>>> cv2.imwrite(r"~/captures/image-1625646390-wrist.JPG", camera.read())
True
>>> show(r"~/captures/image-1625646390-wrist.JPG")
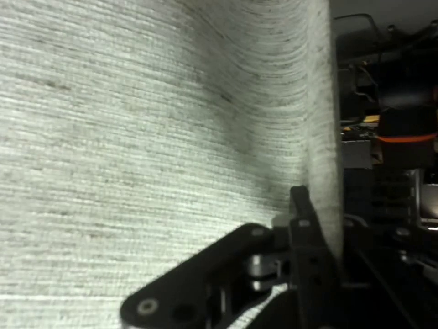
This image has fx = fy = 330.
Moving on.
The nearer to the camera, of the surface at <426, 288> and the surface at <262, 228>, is the surface at <426, 288>.
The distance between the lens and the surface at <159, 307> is 9 cm.
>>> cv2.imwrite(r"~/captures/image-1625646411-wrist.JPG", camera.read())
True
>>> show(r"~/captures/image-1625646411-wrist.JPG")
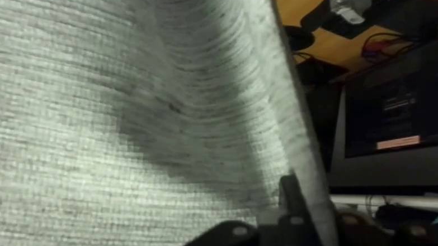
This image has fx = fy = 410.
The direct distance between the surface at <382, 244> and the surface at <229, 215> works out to 8 cm.
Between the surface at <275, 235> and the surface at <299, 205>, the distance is 2 cm.
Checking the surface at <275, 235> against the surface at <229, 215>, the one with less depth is the surface at <275, 235>.
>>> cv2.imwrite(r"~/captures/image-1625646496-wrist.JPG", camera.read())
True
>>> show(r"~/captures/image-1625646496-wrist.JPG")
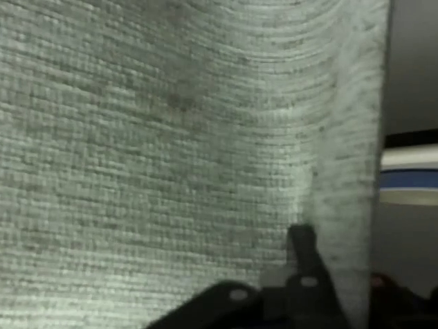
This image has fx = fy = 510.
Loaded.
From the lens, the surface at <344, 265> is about 13 cm away.
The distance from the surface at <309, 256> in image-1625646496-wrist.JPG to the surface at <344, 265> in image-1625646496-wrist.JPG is 1 cm.
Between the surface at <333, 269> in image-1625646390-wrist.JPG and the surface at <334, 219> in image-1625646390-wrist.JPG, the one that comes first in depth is the surface at <333, 269> in image-1625646390-wrist.JPG.
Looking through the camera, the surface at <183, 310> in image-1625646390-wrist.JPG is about 9 cm away.
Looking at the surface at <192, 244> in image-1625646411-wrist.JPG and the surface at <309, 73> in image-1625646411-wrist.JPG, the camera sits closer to the surface at <192, 244> in image-1625646411-wrist.JPG.
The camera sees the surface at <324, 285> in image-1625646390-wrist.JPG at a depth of 9 cm.
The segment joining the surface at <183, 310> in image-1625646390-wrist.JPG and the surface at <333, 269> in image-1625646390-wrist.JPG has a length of 4 cm.
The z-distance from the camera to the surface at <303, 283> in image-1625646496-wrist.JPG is 12 cm.
